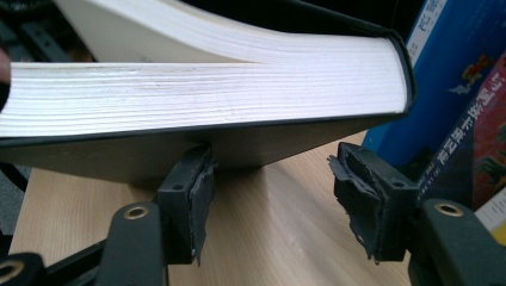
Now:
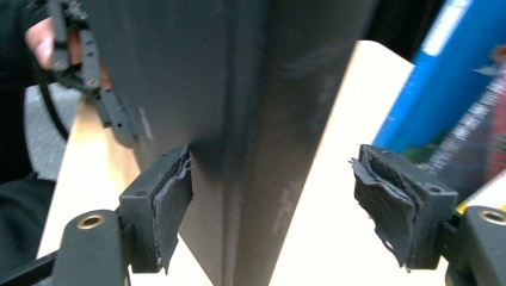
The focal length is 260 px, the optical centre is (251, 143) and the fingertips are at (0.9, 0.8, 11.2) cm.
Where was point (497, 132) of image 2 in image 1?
[479, 157]
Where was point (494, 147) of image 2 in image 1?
[478, 170]
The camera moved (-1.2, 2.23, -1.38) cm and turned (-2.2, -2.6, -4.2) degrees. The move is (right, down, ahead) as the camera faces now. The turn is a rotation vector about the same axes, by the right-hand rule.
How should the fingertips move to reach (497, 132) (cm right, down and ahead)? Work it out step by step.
Same point in image 1: (479, 157)
Lens distortion: small
Without the rotation = (479, 157) rotated by (2.2, 2.6, 4.2) degrees = (499, 165)
Shift in y = 165 - 132 = 33 px
Pixels from centre = 165 - 143 = 22 px
Depth = (focal length · move down - pixels from centre · move ahead) / shift = (260 · 2.23 - 22 · (-1.38)) / 33 = (579.8 - (-30.36)) / 33 = 610.16 / 33 = 18.5 cm
Right of the camera = (x - centre x) · depth / focal length = (497 - 251) · 18.5 / 260 = 17.5 cm
Down from the camera = (y - centre y) · depth / focal length = (132 - 143) · 18.5 / 260 = -0.8 cm
Offset = (right, down, depth) - fingertips = (17.5, -0.8, 18.5) - (0.9, 0.8, 11.2) = (16.6, -1.6, 7.3) cm
Between the fingers? no
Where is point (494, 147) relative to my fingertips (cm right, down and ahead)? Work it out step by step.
Same point in image 1: (478, 170)
Lens distortion: small
Without the rotation = (478, 170) rotated by (2.2, 2.6, 4.2) degrees = (496, 178)
Shift in y = 178 - 147 = 31 px
Pixels from centre = 178 - 143 = 35 px
Depth = (focal length · move down - pixels from centre · move ahead) / shift = (260 · 2.23 - 35 · (-1.38)) / 31 = (579.8 - (-48.3)) / 31 = 628.1 / 31 = 20.3 cm
Right of the camera ≈ 19.2 cm
Down from the camera ≈ 0.3 cm
Offset = (right, down, depth) - fingertips = (19.2, 0.3, 20.3) - (0.9, 0.8, 11.2) = (18.3, -0.5, 9.1) cm
Between the fingers? no
